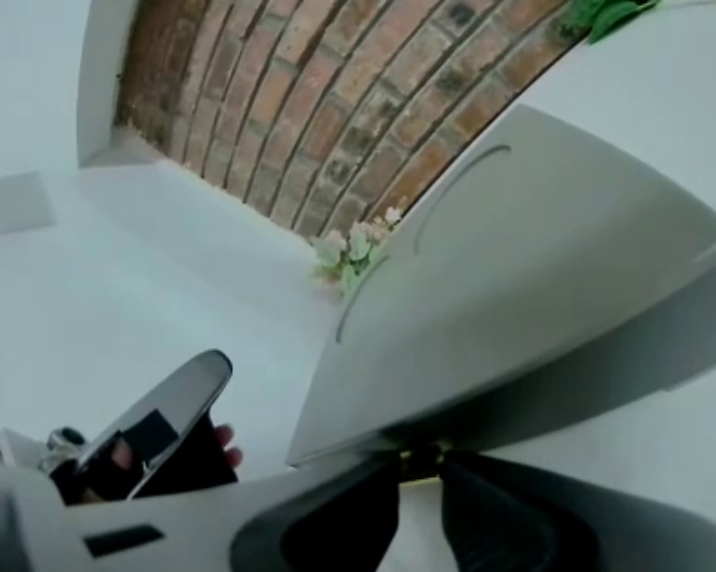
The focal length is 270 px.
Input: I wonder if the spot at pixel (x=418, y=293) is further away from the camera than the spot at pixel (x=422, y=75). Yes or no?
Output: No.
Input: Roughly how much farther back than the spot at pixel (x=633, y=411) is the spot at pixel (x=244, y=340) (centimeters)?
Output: About 43 centimetres.
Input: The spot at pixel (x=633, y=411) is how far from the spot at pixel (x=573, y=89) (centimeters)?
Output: About 32 centimetres.
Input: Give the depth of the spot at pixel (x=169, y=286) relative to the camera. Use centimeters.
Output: About 47 centimetres.
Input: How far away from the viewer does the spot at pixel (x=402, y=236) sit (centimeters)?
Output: About 20 centimetres.
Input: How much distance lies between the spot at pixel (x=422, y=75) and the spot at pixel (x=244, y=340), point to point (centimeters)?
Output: About 52 centimetres.
